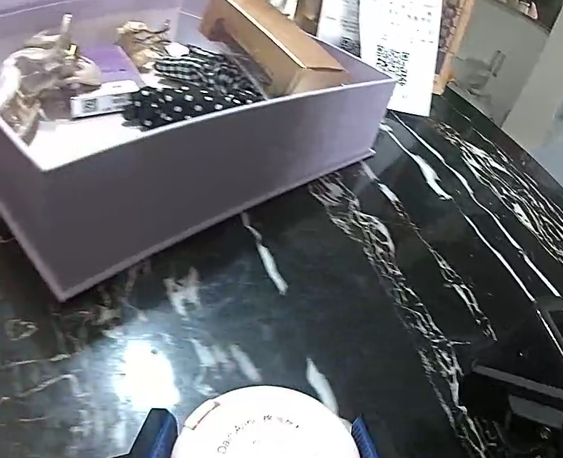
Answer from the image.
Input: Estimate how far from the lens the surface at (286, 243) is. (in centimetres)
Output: 20.6
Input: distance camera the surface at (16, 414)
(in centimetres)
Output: 11.4
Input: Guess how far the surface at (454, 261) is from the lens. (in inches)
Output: 9.1
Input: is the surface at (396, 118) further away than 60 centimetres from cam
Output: No
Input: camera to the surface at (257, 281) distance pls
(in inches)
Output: 7.2
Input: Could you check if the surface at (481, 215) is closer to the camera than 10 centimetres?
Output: No
